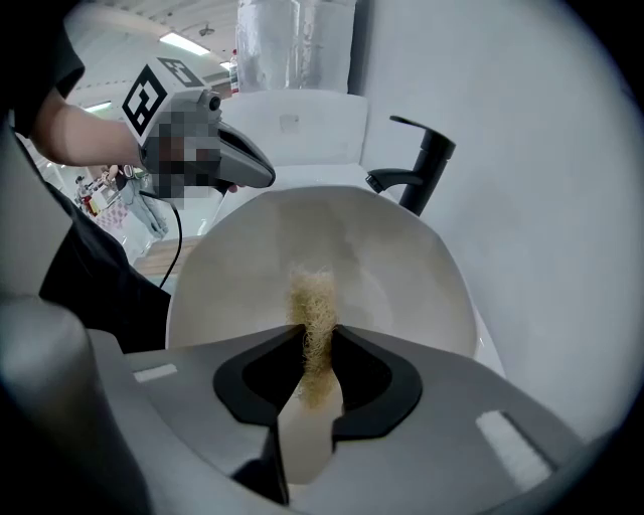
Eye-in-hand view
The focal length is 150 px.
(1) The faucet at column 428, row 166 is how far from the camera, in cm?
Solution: approximately 16 centimetres
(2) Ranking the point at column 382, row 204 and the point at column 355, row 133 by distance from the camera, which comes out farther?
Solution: the point at column 355, row 133
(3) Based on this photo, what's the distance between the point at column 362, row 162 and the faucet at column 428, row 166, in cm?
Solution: approximately 40 centimetres
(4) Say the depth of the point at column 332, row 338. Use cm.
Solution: approximately 10 centimetres
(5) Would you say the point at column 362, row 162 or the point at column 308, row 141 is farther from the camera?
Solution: the point at column 362, row 162
